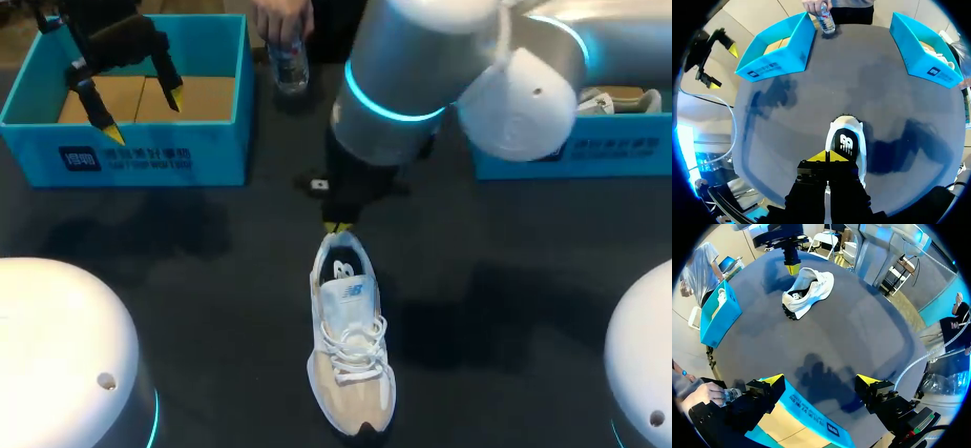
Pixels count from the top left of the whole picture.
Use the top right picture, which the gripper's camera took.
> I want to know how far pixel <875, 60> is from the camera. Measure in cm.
About 29.7 cm from the camera.
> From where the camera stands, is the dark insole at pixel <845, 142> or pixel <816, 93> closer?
Looks like the dark insole at pixel <845, 142>.
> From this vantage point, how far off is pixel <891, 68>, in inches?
It's about 11.0 in away.
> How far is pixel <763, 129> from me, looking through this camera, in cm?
It's roughly 35.4 cm from the lens.
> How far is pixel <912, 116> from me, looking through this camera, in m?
Its depth is about 0.243 m.
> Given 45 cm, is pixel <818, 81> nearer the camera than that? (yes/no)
yes
